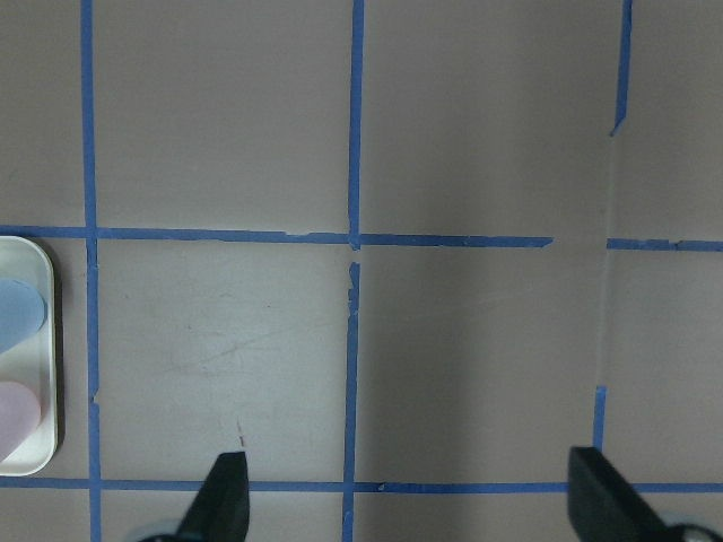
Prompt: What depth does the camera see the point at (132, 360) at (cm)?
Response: Approximately 49.1 centimetres.

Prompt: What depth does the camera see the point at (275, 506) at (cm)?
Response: Approximately 50.7 centimetres.

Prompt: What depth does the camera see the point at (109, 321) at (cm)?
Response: Approximately 48.7 centimetres.

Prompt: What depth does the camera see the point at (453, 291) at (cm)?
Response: Approximately 49.3 centimetres.

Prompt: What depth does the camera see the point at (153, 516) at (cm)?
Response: Approximately 50.5 centimetres.

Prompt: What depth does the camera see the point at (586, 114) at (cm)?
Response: Approximately 48.2 centimetres.

